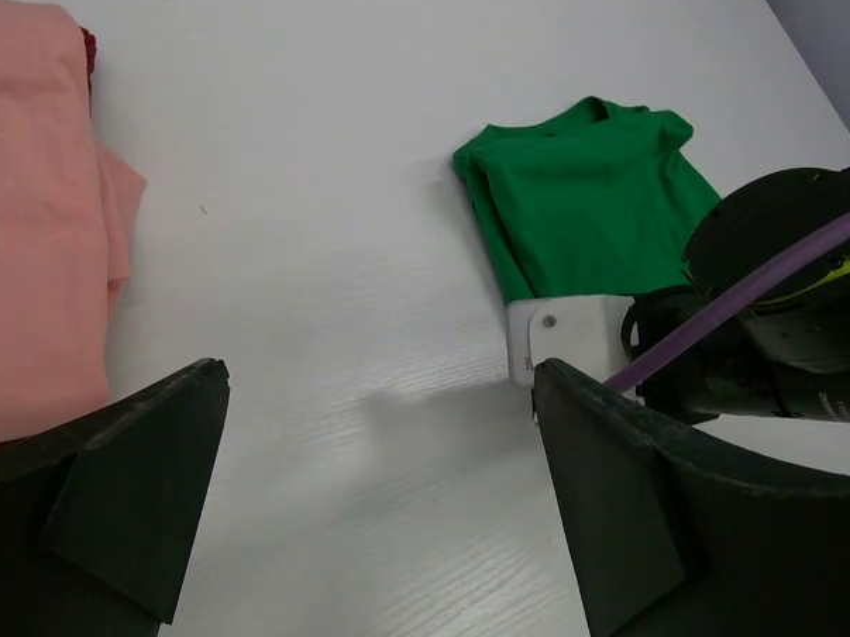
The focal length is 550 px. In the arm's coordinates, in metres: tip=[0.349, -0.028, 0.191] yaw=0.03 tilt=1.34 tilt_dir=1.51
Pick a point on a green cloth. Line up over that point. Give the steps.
Green cloth: pixel (588, 199)
Going straight down, the gripper lands at: (278, 467)
Gap right in the image ≈ 0.218 m
Gap up in the image ≈ 0.213 m
Image right, in the arm's axes = (cos(yaw), sin(yaw)) = (cos(0.03), sin(0.03)) = (1.000, 0.030)
Image up, in the arm's axes = (-sin(yaw), cos(yaw)) = (-0.030, 1.000)
Move = gap right · image right + gap up · image up = 0.218 · (1.000, 0.030) + 0.213 · (-0.030, 1.000) = (0.212, 0.220) m
Goal = tip + move = (0.349, -0.028) + (0.212, 0.220) = (0.561, 0.192) m
Length of the move = √(0.212² + 0.220²) = 0.306 m
Lined up before moving (within 0.02 m)? 0.306 ≥ 0.02, so no
